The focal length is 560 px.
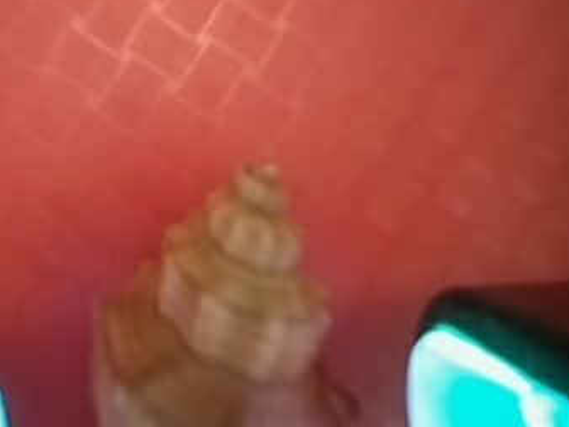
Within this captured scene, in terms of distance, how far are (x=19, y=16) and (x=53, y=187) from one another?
0.029m

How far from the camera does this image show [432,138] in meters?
0.098

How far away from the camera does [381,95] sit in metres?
0.096

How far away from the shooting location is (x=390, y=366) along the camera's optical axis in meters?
0.098

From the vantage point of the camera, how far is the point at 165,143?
90mm

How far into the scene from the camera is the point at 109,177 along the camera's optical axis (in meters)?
0.089

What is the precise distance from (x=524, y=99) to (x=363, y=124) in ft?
0.097

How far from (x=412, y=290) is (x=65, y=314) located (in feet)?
0.193

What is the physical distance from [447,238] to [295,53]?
0.135 feet

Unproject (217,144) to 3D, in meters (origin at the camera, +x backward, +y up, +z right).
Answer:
(-0.092, 0.011, -0.011)

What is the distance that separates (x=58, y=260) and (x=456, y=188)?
0.225 feet

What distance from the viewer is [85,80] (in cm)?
8.7

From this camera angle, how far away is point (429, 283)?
0.100 meters

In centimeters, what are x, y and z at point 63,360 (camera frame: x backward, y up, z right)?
(-9.0, -2.5, -3.6)

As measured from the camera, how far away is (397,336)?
99 mm

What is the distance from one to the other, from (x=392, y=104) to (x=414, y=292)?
0.032 metres

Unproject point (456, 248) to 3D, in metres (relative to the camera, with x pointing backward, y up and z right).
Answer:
(-0.101, -0.006, 0.030)

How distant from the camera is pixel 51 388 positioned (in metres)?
0.090
